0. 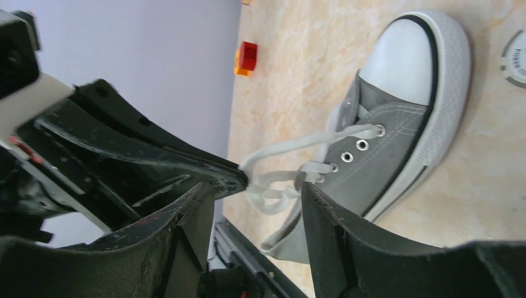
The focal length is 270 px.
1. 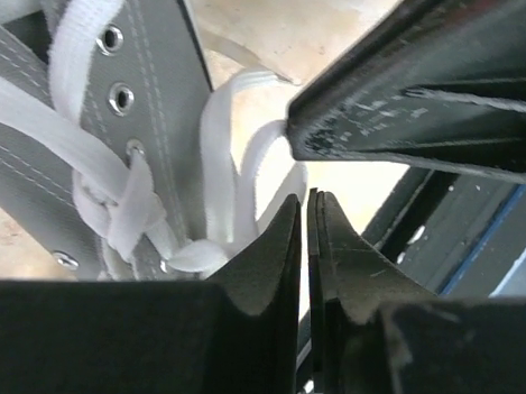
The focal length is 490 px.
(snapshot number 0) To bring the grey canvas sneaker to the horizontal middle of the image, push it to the left.
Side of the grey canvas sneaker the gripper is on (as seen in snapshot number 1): right
